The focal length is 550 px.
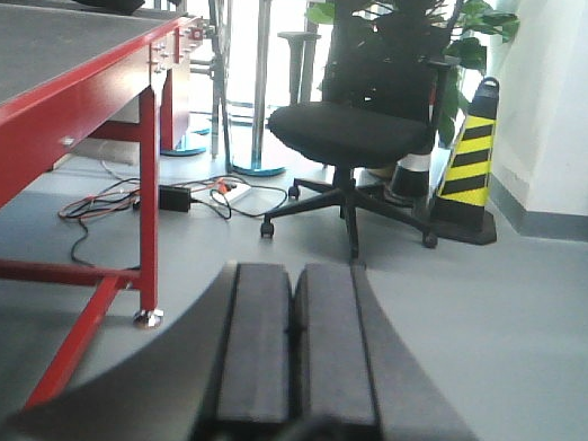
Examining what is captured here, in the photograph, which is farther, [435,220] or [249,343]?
[435,220]

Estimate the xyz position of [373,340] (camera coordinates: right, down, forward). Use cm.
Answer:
(1.3, 1.9, 9.1)

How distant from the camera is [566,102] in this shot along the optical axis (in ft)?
6.670

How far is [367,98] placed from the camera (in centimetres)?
213.3

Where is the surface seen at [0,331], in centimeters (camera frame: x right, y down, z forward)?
(-75.6, 28.3, 145.3)

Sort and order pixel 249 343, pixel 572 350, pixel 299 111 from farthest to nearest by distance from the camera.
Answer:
pixel 299 111
pixel 572 350
pixel 249 343

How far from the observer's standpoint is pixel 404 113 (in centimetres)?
208.3

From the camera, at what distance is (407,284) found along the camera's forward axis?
6.046 ft

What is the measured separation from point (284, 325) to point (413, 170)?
239.4 cm

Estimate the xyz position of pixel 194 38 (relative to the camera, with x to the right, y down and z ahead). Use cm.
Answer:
(-29.5, -53.8, 161.7)

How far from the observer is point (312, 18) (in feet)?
8.587

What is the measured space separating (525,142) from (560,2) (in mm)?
536

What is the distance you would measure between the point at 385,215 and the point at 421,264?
0.770ft

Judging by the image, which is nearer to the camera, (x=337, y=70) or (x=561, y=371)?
(x=561, y=371)

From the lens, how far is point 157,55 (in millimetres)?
1223

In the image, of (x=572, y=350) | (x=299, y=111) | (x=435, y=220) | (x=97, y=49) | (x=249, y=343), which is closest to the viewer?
(x=249, y=343)

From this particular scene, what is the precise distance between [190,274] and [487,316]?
0.916 m

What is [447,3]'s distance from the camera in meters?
1.966

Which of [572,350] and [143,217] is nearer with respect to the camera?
[143,217]

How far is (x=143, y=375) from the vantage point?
0.078 meters

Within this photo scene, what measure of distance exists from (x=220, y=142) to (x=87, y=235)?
1.145m

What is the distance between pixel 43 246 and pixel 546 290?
1.673 m

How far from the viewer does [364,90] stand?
2.119 m
